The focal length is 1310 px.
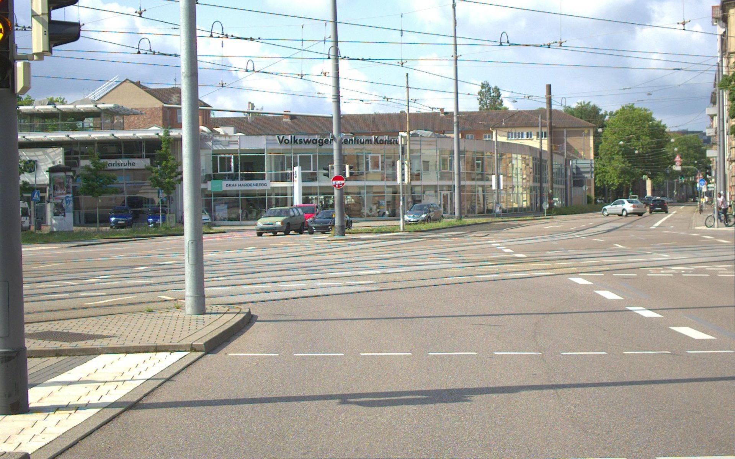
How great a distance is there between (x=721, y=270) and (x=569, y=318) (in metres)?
10.6

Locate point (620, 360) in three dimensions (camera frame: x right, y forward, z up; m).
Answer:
(2.63, 13.48, -1.38)

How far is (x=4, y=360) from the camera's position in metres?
13.2

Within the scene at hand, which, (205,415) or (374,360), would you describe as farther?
(374,360)

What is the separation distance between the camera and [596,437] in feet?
29.2

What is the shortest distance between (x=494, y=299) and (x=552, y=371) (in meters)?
8.49

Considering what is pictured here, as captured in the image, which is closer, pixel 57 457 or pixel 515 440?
pixel 57 457

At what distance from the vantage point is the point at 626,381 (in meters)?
11.8

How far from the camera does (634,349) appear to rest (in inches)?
572

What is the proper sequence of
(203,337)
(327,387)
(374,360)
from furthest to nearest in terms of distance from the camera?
(203,337) → (374,360) → (327,387)

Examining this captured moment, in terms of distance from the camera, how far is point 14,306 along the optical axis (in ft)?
68.1

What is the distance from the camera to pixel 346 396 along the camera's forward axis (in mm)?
10645

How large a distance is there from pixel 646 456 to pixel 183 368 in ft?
17.6

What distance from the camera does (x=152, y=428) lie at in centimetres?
906

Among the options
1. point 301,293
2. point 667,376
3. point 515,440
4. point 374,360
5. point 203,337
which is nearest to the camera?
point 515,440

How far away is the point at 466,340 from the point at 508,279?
10.0 metres

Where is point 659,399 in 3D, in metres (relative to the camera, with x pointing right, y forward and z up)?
(2.37, 10.56, -1.40)

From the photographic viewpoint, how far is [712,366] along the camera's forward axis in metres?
13.0

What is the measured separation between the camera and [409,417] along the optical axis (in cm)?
963

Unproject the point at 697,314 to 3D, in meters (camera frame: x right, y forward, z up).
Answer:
(4.73, 18.65, -1.28)

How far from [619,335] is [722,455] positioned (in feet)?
25.6

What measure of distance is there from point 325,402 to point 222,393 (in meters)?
0.99
